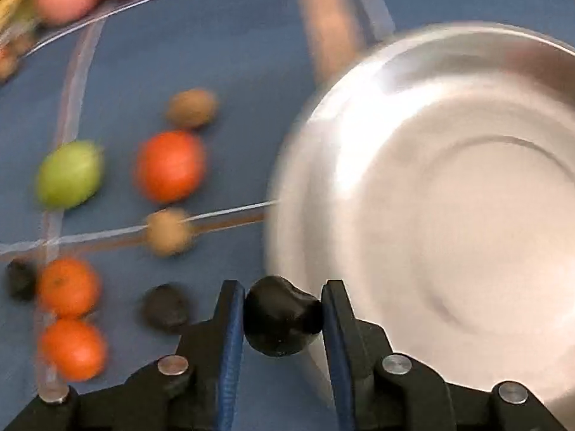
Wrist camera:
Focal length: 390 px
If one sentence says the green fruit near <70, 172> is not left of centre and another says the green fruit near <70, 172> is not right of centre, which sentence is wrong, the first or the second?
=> the first
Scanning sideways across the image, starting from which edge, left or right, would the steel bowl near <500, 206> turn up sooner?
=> right
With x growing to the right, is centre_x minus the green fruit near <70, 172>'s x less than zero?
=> no
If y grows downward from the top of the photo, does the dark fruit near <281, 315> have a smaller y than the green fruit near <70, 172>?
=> no
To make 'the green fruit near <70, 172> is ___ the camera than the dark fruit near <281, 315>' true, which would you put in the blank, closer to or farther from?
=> farther from
